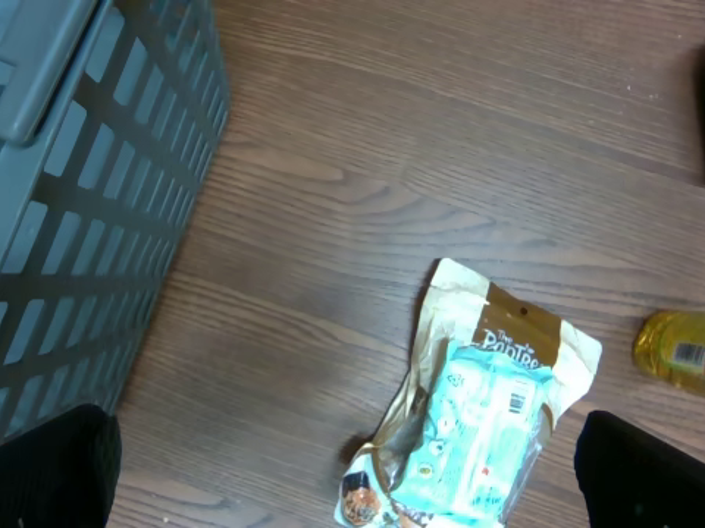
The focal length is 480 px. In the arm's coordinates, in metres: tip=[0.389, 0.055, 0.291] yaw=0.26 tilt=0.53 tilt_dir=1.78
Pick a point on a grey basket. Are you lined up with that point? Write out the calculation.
Grey basket: at (46, 220)
Going straight down, the gripper lands at: (327, 334)
Gap right in the image ≈ -0.103 m
Gap up in the image ≈ 0.054 m
Image right, in the arm's axes = (cos(yaw), sin(yaw)) = (cos(0.26), sin(0.26)) = (0.966, 0.257)
Image up, in the arm's axes = (-sin(yaw), cos(yaw)) = (-0.257, 0.966)
Move = gap right * image right + gap up * image up = -0.103 * (0.966, 0.257) + 0.054 * (-0.257, 0.966) = (-0.113, 0.026) m
Goal = tip + move = (0.389, 0.055) + (-0.113, 0.026) = (0.276, 0.081) m
Length of the move = sqrt((-0.113)^2 + 0.026^2) = 0.116 m
Lined up (within 0.02 m)? 0.116 >= 0.02, so no
